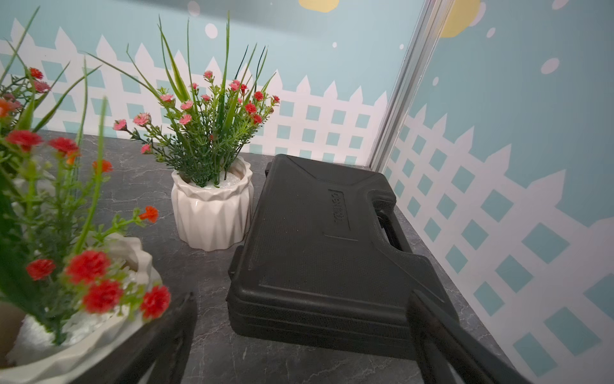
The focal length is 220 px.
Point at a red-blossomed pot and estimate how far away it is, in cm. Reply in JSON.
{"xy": [212, 212], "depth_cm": 22.4}
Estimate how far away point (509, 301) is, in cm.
26.4
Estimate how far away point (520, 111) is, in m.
0.264
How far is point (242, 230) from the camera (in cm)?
26.3
